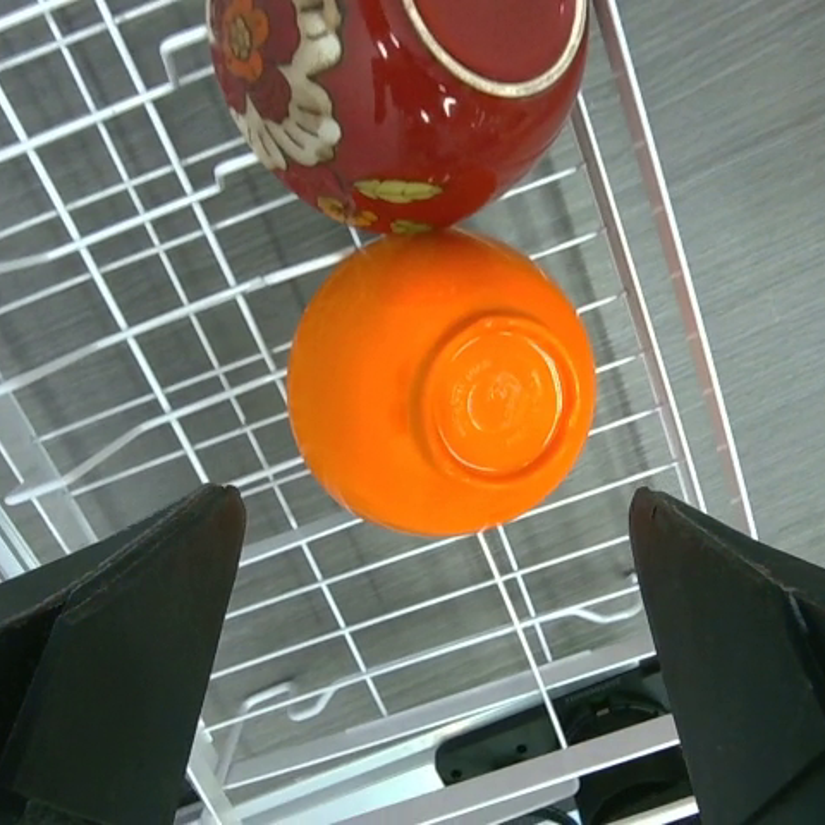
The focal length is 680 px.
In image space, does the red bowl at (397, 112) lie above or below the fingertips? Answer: Above
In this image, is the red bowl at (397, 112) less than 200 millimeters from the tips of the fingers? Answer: Yes
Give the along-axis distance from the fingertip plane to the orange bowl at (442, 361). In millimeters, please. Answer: 59 millimeters
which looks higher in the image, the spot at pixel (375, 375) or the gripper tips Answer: The spot at pixel (375, 375)
